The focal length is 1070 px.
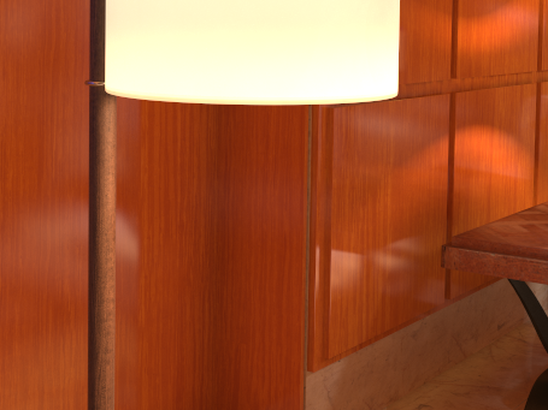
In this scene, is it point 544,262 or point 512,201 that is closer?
point 544,262

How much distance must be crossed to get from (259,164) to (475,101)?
3.50 feet

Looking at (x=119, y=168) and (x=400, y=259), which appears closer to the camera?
(x=119, y=168)

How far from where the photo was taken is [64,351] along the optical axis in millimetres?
2890

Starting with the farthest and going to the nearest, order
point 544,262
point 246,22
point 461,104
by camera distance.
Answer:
point 461,104 → point 544,262 → point 246,22

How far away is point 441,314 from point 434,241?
0.35m

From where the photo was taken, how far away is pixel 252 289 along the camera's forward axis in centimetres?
328

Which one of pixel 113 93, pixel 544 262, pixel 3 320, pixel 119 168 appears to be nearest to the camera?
pixel 113 93

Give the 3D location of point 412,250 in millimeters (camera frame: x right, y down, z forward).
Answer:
(466, 153, 3604)

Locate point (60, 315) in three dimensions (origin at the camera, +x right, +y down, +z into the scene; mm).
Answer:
(-545, 279, 2861)

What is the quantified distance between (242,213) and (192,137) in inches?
11.0

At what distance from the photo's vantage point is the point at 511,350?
4.24m

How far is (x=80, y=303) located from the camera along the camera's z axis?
2911 mm

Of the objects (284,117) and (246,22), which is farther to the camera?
(284,117)

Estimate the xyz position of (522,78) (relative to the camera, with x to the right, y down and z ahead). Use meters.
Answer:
(1.01, -0.51, 4.27)

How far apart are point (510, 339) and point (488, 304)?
208 mm

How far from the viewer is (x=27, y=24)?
8.64ft

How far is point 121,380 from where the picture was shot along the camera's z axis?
3080 millimetres

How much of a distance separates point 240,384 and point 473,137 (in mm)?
1269

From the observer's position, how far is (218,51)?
0.95 m

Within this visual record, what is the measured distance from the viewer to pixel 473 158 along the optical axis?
392 cm

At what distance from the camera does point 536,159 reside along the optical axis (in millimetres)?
4446

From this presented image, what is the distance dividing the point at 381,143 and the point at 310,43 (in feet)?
7.93
